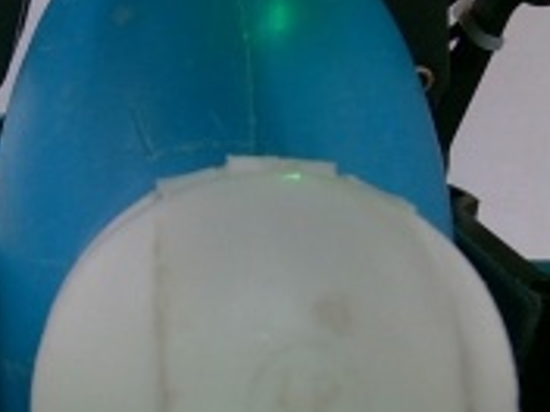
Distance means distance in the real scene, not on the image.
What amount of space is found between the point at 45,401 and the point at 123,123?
32mm

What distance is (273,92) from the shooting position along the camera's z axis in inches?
3.04

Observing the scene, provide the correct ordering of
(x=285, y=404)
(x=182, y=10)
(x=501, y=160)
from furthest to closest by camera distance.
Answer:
(x=501, y=160) → (x=182, y=10) → (x=285, y=404)

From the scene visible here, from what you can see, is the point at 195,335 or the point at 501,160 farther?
the point at 501,160

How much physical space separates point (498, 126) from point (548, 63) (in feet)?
0.103

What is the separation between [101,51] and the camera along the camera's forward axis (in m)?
0.080

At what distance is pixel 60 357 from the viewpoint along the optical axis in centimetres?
5.9

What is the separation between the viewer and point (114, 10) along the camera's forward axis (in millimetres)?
83

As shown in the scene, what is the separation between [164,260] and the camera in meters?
0.058

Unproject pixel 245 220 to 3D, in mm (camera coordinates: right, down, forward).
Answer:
(-3, 1, 61)

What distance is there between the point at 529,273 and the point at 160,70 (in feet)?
0.168

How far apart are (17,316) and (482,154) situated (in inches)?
9.58

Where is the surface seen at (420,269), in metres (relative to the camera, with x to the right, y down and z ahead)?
(0.012, 0.005, 0.061)

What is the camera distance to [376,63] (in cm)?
8.5

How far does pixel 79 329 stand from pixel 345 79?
43 millimetres

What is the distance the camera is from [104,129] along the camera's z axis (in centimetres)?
7.5

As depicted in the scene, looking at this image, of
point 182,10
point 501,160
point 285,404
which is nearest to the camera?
point 285,404

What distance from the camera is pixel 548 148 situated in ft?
0.967

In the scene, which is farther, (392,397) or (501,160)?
(501,160)

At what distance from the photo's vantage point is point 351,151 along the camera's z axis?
0.079 metres

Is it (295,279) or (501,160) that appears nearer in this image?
(295,279)

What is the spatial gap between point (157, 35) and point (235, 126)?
17mm

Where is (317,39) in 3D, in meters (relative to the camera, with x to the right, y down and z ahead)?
(0.005, -0.020, 0.083)
